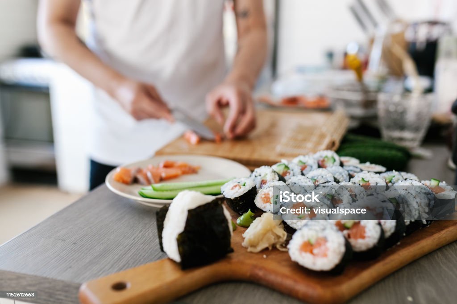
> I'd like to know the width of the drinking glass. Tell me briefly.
Just about 97 millimetres.
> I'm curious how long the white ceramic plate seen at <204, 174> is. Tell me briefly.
around 203 millimetres
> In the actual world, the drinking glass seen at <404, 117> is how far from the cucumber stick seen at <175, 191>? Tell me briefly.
Estimated: 479 millimetres.
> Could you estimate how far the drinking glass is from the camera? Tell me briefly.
Roughly 1093 millimetres.
